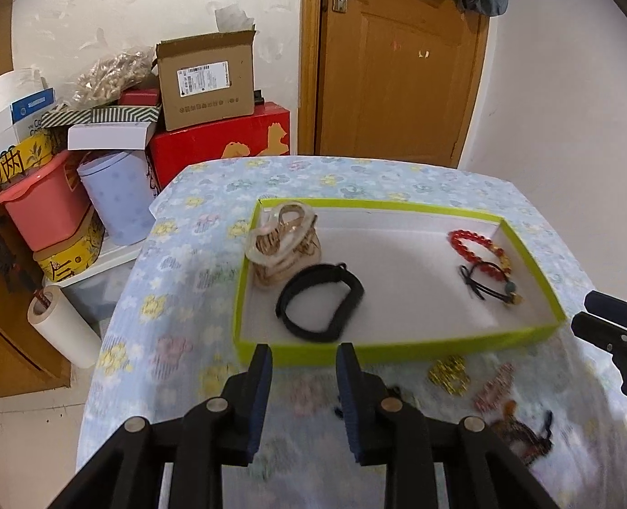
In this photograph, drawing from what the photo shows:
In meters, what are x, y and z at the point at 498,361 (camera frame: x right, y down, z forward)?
(0.148, 0.080, 0.174)

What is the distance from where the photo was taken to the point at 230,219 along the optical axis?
0.283 meters

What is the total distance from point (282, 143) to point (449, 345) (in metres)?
0.741

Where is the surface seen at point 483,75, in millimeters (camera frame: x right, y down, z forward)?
(829, -893, 956)

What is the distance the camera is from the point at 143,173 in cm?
57.9

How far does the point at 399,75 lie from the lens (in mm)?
855

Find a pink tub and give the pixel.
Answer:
(43,200)

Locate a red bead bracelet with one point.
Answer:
(474,243)

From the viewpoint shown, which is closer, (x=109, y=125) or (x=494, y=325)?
(x=494, y=325)

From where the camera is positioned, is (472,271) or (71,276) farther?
(71,276)

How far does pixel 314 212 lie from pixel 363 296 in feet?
0.278

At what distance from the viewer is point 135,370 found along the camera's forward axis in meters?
0.153

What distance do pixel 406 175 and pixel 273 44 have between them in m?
0.661

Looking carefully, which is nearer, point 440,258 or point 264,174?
point 440,258

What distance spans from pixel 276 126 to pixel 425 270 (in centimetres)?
64.4

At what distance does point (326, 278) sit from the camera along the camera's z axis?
216 millimetres

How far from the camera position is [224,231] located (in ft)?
0.877

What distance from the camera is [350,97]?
860 millimetres

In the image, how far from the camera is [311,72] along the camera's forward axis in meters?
0.771

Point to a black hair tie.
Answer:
[488,281]

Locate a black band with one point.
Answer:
(320,304)
